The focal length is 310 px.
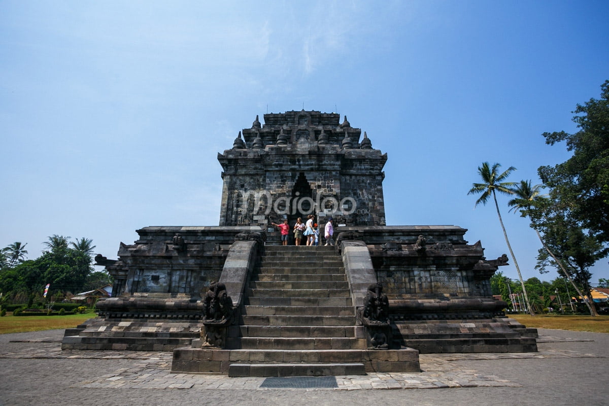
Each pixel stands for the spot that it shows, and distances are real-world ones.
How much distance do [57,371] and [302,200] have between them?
15343 mm

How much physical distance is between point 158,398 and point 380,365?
12.9ft

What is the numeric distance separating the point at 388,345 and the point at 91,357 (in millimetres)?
7027

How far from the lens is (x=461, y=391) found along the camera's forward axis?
4773 millimetres

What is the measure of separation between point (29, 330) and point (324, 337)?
1613cm

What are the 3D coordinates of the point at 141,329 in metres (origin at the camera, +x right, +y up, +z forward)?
(-4.61, -3.59, 8.89)

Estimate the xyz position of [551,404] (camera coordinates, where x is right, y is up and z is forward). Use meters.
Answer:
(3.24, -2.65, 4.12)

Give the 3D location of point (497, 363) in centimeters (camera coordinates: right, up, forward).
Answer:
(430, -356, 698)

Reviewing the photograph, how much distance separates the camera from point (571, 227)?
85.8ft

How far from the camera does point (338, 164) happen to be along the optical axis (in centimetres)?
2012

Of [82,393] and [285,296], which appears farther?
[285,296]

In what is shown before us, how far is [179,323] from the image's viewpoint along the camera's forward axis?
353 inches

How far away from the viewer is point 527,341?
8.50m

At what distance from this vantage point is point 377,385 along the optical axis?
504 centimetres

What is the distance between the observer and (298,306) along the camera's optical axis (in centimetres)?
770

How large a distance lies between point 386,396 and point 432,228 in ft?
29.1

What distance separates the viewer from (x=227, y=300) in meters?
6.74

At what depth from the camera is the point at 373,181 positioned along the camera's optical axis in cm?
2153

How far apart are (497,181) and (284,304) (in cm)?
3582

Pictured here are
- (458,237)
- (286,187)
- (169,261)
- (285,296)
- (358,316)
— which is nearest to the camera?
(358,316)

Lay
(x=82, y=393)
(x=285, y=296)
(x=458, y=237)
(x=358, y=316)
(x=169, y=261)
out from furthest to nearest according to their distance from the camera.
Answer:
1. (x=458, y=237)
2. (x=169, y=261)
3. (x=285, y=296)
4. (x=358, y=316)
5. (x=82, y=393)

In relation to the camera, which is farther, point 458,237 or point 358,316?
point 458,237

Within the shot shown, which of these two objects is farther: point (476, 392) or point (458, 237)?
point (458, 237)
